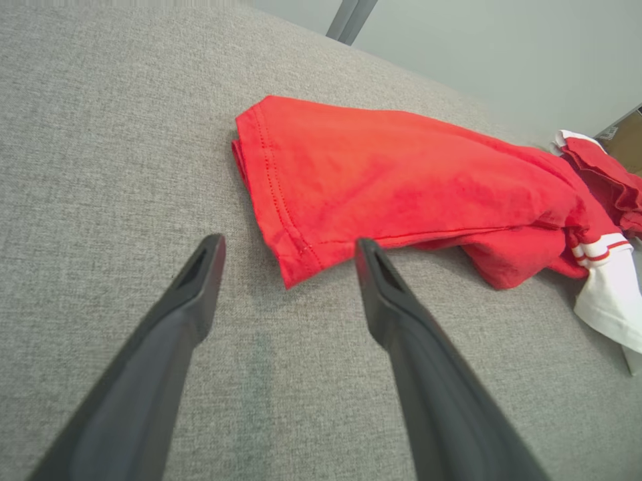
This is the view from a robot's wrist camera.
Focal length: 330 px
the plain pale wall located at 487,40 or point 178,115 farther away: the plain pale wall located at 487,40
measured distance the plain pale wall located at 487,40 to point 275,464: 827 millimeters
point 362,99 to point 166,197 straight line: 206 millimeters
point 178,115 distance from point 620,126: 1287 millimeters
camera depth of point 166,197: 154 millimeters
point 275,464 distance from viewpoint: 132 millimeters
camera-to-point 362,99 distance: 292 millimeters
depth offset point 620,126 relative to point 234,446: 885 millimeters
